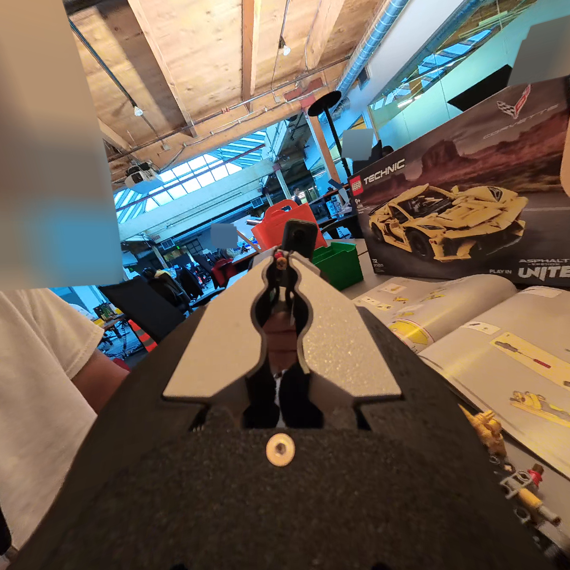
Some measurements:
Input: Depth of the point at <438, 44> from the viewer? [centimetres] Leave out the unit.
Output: 370.6
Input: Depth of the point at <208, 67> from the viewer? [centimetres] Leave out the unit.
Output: 365.8
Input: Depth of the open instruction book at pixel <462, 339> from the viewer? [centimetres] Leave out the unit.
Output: 27.5
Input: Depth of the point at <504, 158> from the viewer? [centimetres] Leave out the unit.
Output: 31.3
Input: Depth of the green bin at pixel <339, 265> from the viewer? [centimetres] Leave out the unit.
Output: 63.2
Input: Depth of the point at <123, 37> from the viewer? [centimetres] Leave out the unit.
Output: 268.8
